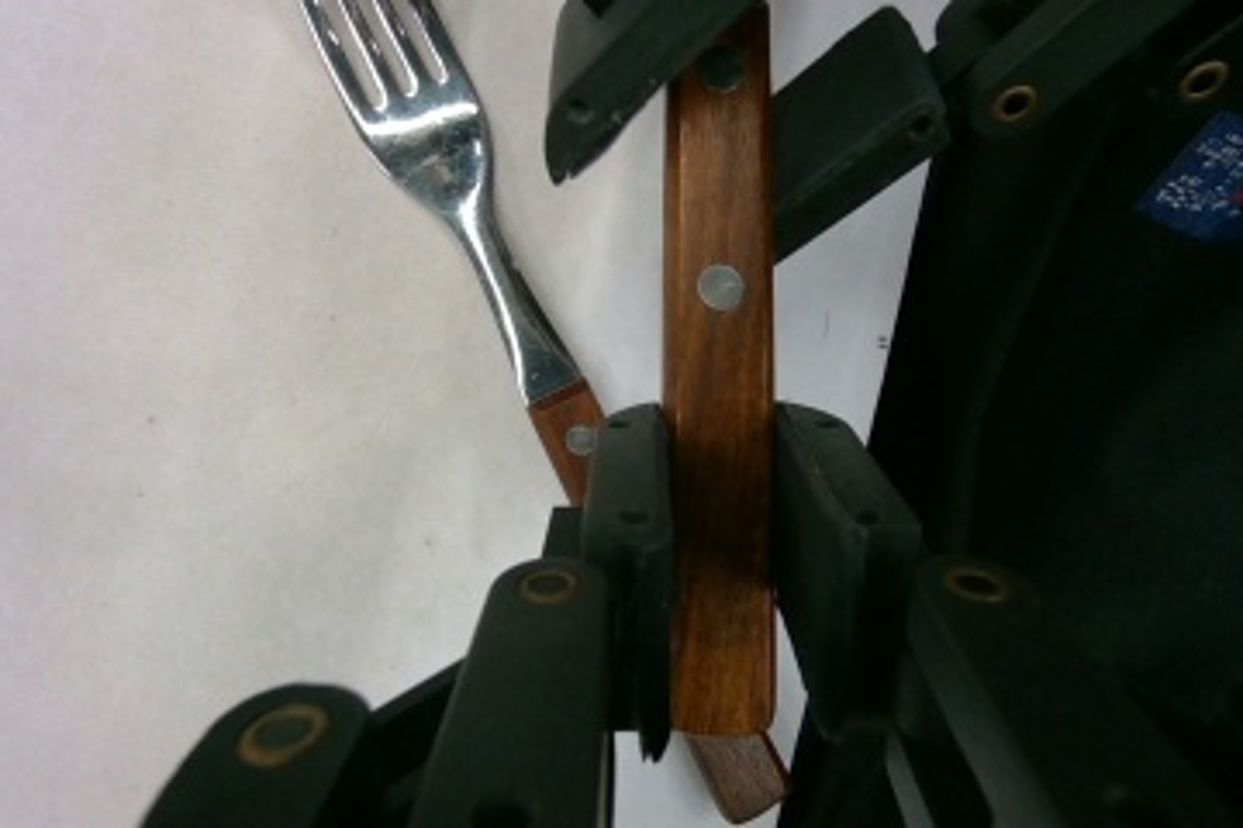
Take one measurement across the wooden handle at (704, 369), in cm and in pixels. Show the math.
Real size ≈ 1.2 cm
Opposite edges: (664, 369), (771, 369)
Size in pixels = 771 - 664 = 107 px
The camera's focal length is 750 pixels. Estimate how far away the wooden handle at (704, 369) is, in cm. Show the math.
Distance = focal length · real size / size in pixels = 750 · 1.2 / 107 = 8.4 cm
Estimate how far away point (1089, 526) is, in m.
0.212
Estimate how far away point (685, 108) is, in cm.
8.4
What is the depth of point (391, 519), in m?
0.151
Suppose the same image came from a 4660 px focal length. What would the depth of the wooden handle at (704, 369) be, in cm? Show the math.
Distance = focal length · real size / size in pixels = 4660 · 1.2 / 107 = 52.3 cm
